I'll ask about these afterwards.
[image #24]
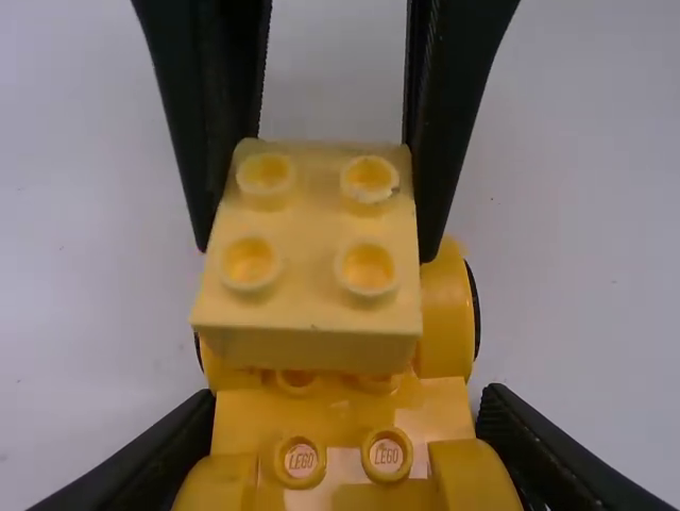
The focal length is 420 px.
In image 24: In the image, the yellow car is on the right.
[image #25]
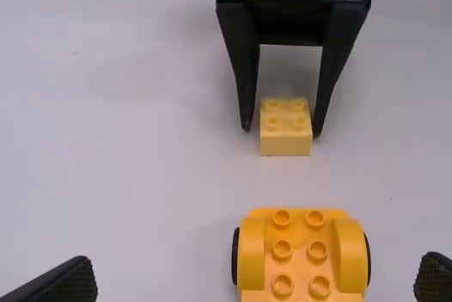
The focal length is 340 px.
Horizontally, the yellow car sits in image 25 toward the right.
